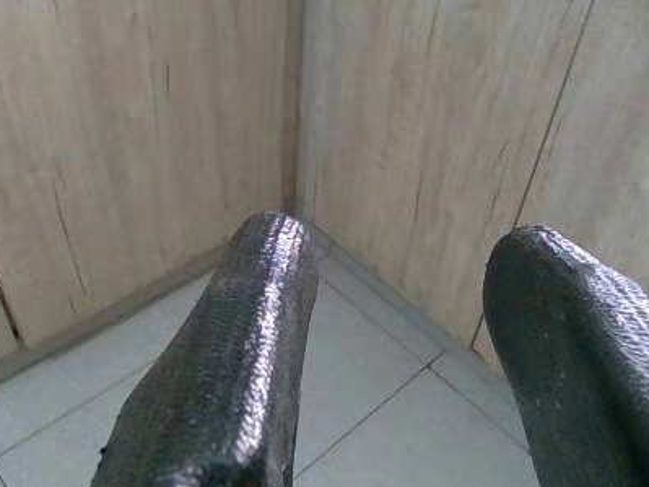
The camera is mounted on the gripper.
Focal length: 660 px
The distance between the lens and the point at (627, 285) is 80 millimetres.
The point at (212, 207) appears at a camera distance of 1023 millimetres.
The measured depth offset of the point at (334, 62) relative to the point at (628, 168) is 240 millimetres.
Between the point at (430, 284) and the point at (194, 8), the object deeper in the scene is the point at (430, 284).
